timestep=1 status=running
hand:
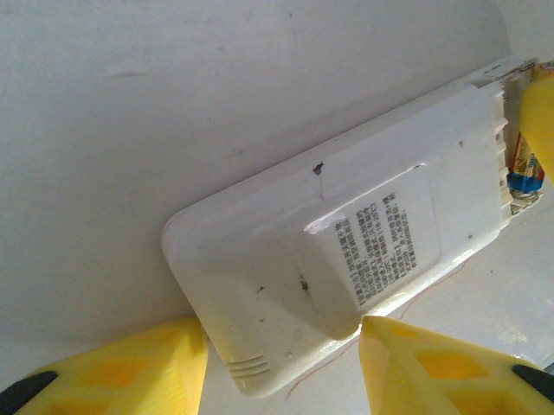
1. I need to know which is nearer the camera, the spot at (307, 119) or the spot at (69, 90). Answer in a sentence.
The nearer to the camera, of the spot at (307, 119) and the spot at (69, 90), is the spot at (69, 90).
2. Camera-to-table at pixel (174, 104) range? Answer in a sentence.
The table at pixel (174, 104) is at a depth of 0.076 meters.
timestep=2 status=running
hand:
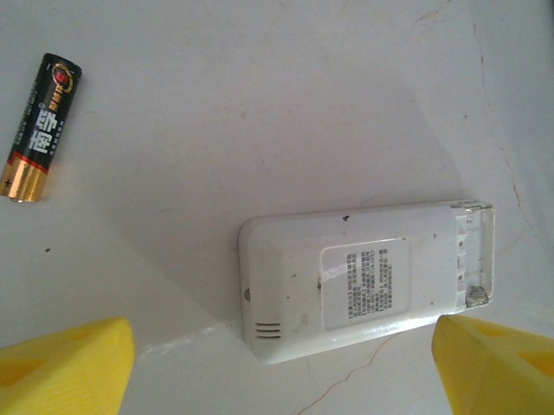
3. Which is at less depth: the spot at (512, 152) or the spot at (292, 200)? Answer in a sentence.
In the comparison between the spot at (512, 152) and the spot at (292, 200), the closer to the camera is the spot at (292, 200).
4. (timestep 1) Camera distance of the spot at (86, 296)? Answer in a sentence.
The spot at (86, 296) appears at a camera distance of 0.078 meters.
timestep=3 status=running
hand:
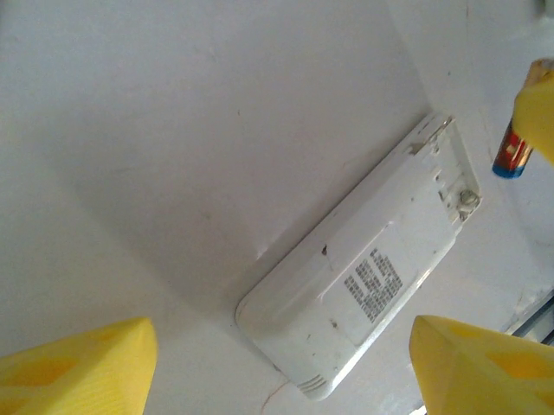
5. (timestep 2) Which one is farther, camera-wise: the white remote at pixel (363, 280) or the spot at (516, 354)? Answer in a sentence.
In terms of distance to the camera, between the white remote at pixel (363, 280) and the spot at (516, 354) the larger belongs to the white remote at pixel (363, 280).
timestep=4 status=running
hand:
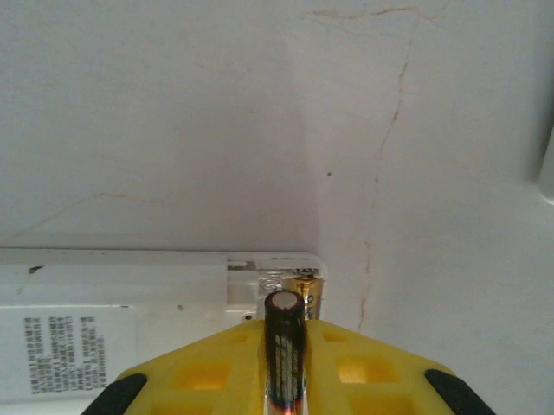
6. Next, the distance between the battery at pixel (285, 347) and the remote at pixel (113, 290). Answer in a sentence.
The estimated distance from the remote at pixel (113, 290) to the battery at pixel (285, 347) is 0.053 meters.
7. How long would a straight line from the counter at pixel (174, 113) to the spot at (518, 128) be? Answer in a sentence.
The straight-line distance between the counter at pixel (174, 113) and the spot at (518, 128) is 0.127 meters.
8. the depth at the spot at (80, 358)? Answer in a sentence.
In this image, the depth of the spot at (80, 358) is roughly 0.100 meters.
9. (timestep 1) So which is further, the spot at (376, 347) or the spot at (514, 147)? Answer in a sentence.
Comparing how far the spot at (376, 347) and the spot at (514, 147) are from the camera, the farther is the spot at (514, 147).
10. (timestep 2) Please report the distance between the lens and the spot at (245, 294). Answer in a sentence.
In camera coordinates, the spot at (245, 294) has a depth of 0.126 meters.
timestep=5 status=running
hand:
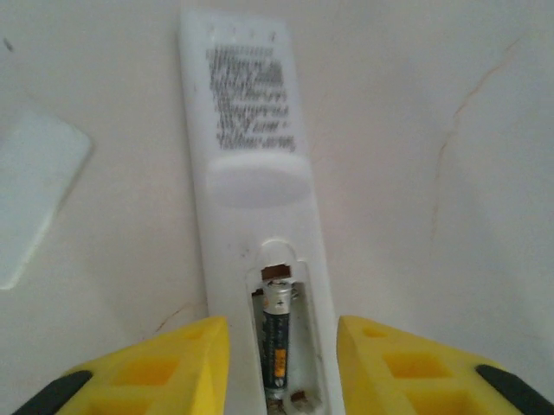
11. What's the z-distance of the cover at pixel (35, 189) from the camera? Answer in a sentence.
The z-distance from the camera to the cover at pixel (35, 189) is 0.120 meters.
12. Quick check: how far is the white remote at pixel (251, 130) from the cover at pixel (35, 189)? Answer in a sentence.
In the real scene, the white remote at pixel (251, 130) and the cover at pixel (35, 189) are separated by 0.080 meters, point to point.
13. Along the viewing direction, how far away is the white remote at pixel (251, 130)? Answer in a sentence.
In camera coordinates, the white remote at pixel (251, 130) has a depth of 0.132 meters.
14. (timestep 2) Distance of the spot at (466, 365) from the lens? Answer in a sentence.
Seen from the camera, the spot at (466, 365) lies at a depth of 0.079 meters.
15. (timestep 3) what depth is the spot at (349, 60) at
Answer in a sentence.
In camera coordinates, the spot at (349, 60) has a depth of 0.131 meters.
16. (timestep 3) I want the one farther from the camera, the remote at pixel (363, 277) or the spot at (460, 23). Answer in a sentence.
Of the remote at pixel (363, 277) and the spot at (460, 23), the one with the larger depth is the spot at (460, 23).
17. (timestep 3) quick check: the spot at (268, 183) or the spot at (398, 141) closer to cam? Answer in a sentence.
Looking at the spot at (268, 183) and the spot at (398, 141), the camera sits closer to the spot at (268, 183).
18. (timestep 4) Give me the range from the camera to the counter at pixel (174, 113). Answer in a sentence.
The depth of the counter at pixel (174, 113) is 0.106 meters.
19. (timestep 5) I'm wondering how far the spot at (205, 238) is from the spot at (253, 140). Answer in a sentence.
The spot at (253, 140) and the spot at (205, 238) sit about 0.041 meters from each other.
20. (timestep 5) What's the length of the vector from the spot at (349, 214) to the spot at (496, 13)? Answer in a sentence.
The Euclidean distance from the spot at (349, 214) to the spot at (496, 13) measures 0.187 meters.
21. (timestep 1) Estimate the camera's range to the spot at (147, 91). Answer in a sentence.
Seen from the camera, the spot at (147, 91) lies at a depth of 0.073 meters.
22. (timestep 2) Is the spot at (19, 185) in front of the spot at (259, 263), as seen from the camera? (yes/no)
Yes
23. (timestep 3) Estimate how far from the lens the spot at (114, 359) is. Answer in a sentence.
As far as I can tell, the spot at (114, 359) is 0.072 meters from the camera.
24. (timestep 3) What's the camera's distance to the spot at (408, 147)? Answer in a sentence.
The camera's distance to the spot at (408, 147) comes out to 0.146 meters.
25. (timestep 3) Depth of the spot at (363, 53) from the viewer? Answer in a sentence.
The camera sees the spot at (363, 53) at a depth of 0.134 meters.
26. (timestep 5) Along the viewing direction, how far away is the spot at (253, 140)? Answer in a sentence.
The scene depth at the spot at (253, 140) is 0.132 meters.
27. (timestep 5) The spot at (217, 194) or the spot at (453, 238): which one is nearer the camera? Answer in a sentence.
Between the spot at (453, 238) and the spot at (217, 194), the nearer to the camera turns out to be the spot at (217, 194).
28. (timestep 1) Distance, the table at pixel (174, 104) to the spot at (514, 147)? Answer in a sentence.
The spot at (514, 147) lies at a distance from the table at pixel (174, 104) of about 0.103 meters.
